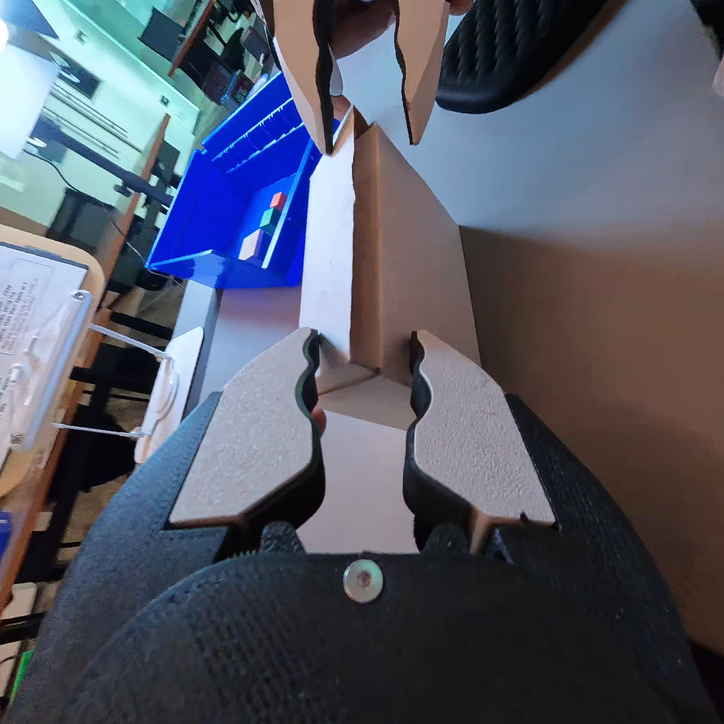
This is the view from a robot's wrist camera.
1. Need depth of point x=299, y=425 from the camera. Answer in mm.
Approximately 83 mm
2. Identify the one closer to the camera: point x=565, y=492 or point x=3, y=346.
Point x=565, y=492
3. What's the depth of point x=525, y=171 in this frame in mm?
Approximately 229 mm
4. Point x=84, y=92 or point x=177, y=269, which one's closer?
Point x=177, y=269
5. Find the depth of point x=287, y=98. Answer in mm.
Approximately 371 mm
